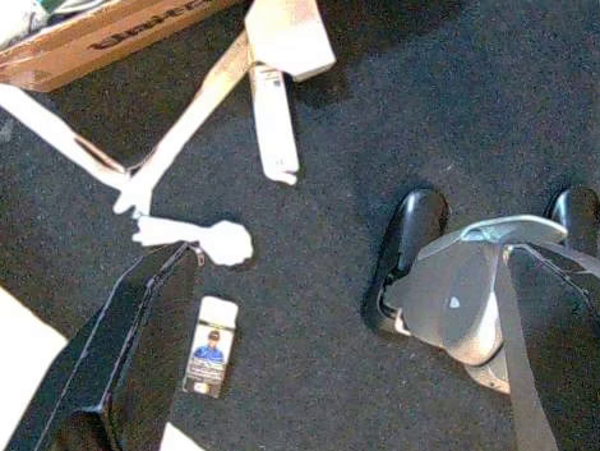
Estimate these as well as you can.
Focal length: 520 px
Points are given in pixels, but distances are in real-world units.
**Tell me how far it is between pixel column 72, row 414 and pixel column 111, row 318.**
That's roughly 1.6 cm.

**What's the distance to pixel column 72, row 414 from the camera position?**
6.6 cm, roughly.

**what depth is pixel column 13, row 83 at**
Around 53.6 cm.

**Compared with pixel column 161, row 423, is pixel column 139, row 78 closer to the camera?**
No.

